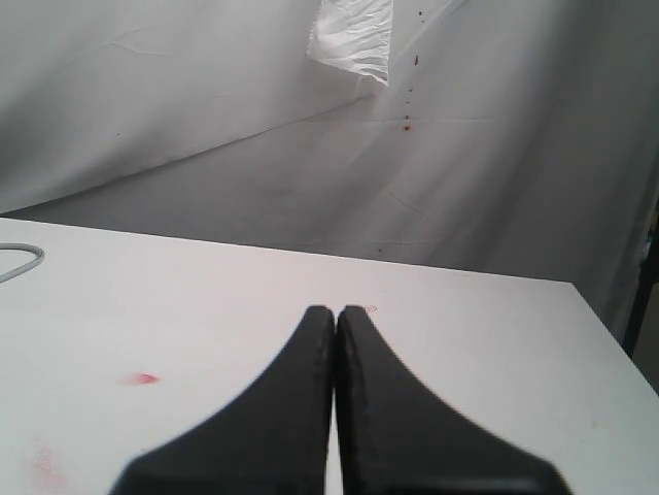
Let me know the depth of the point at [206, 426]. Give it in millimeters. Approximately 67 millimeters.
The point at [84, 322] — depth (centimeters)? The depth is 50.2 centimeters.
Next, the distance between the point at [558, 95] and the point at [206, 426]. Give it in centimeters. It comes to 91.2 centimeters.
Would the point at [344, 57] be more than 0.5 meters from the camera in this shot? Yes
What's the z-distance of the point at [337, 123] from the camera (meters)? It's roughly 0.884 meters from the lens.
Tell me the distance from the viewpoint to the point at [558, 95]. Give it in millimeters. 850 millimeters from the camera.
